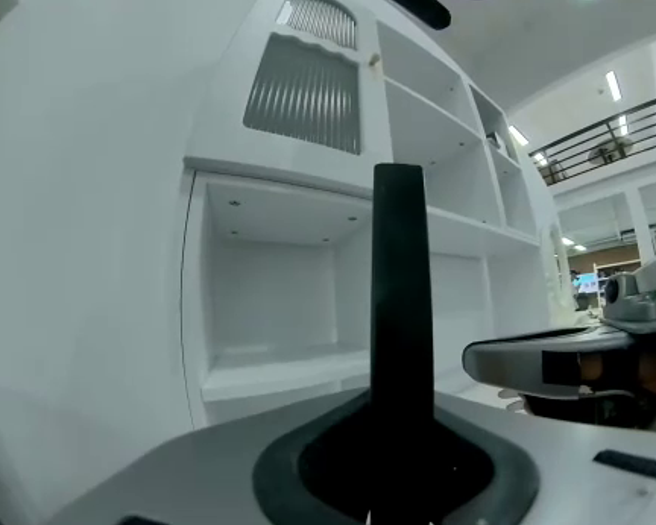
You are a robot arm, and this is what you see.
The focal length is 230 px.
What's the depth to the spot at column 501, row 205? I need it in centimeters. 55.6 cm
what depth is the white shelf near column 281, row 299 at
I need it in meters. 0.528 m
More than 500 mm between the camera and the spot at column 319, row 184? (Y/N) N
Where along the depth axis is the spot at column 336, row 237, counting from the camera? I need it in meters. 0.492 m
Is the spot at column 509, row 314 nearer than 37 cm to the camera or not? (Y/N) N
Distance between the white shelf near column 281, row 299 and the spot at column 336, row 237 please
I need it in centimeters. 18.7 cm
